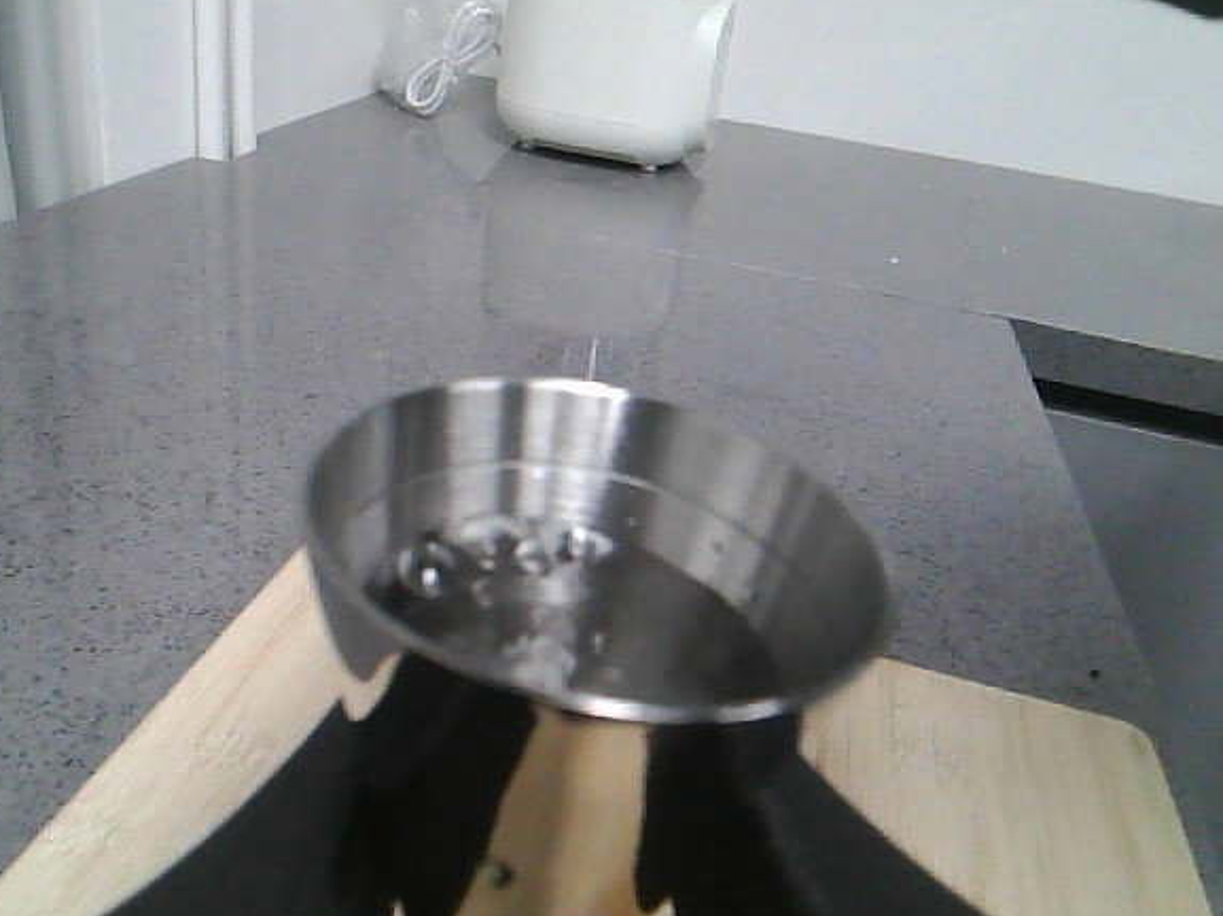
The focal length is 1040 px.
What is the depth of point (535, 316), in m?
0.626
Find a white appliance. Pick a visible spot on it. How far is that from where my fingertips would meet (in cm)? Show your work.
Where the fingertips would meet: at (542, 738), depth ≈ 11.6 cm
White appliance: at (613, 58), depth ≈ 92.7 cm
Ahead = object depth - fingertip depth = 92.7 - 11.6 = 81.1 cm
Right of the fingertips ≈ 6.0 cm
Down from the fingertips ≈ -37.1 cm
Straight-line distance = √(ahead² + right² + down²) = √(81.1² + 6.0² + (-37.1)²) = 89.4 cm
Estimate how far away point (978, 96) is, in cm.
120.1
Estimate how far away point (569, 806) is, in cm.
7.1
